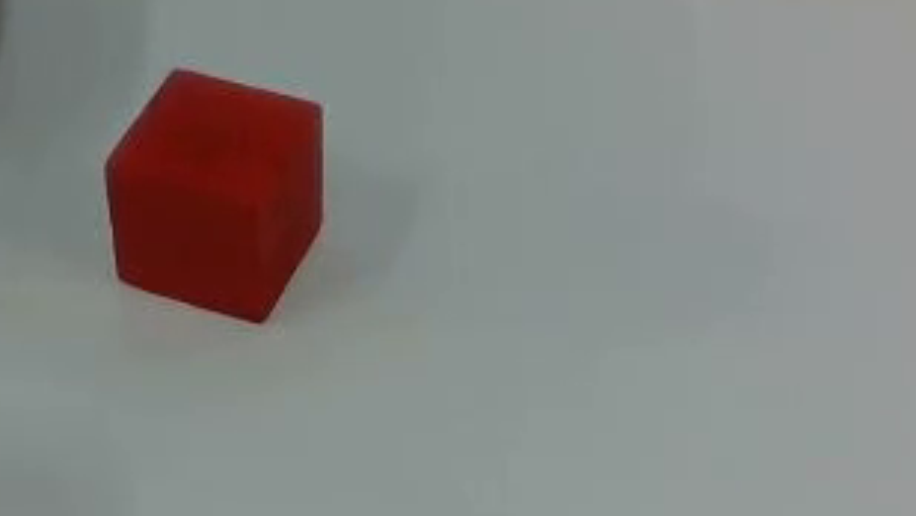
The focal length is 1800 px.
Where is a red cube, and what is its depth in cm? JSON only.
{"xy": [214, 179], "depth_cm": 51.2}
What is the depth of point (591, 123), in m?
0.593
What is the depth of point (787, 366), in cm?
51.8
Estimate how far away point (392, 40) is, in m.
0.626
